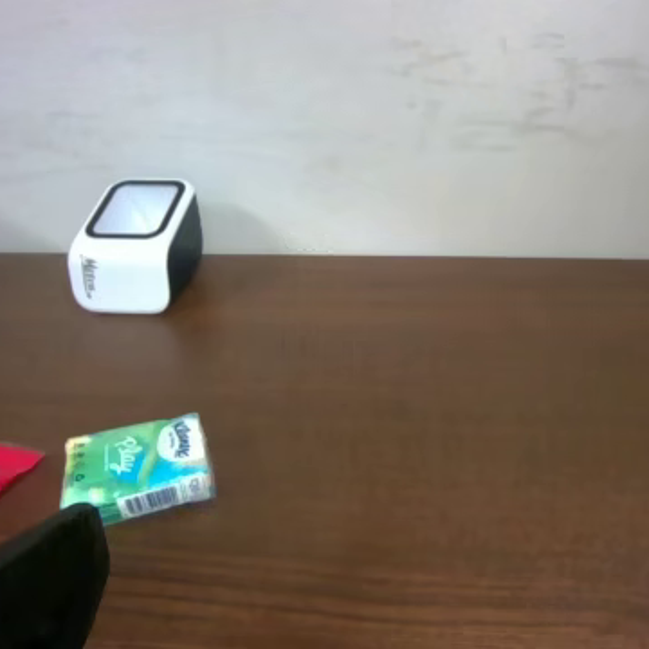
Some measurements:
The physical length of the packet at (136, 475) comes to roughly 7.4 centimetres.
